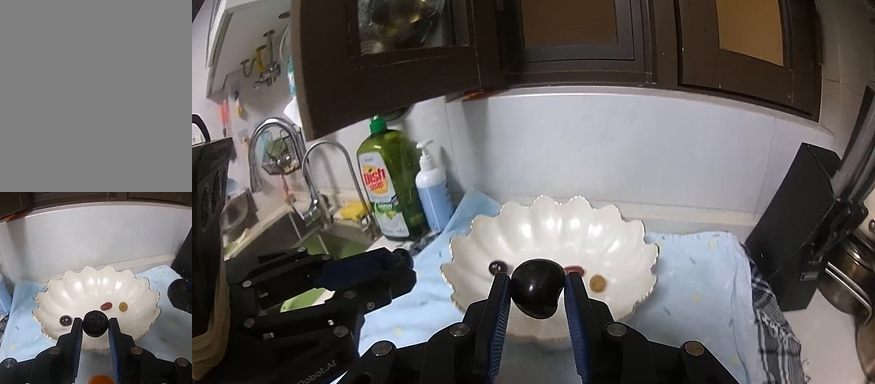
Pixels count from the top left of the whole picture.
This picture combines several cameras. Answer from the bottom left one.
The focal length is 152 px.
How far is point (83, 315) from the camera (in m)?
0.375
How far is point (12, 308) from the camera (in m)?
0.382
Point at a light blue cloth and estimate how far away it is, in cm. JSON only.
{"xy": [178, 338], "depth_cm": 29.2}
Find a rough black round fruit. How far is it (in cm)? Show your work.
Location: (96, 319)
Edges: (92, 337), (98, 310)
Size in the image = sqrt((98 - 92)**2 + (337 - 310)**2) = 28 px
Actual size ~ 2.3 cm
Distance from the camera = focal length * actual size / size in the image = 152 * 2.3 / 28 = 12.5 cm
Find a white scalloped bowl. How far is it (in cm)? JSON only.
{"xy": [97, 286], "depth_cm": 44.3}
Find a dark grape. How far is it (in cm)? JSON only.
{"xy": [65, 320], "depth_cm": 33.4}
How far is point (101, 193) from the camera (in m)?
0.487
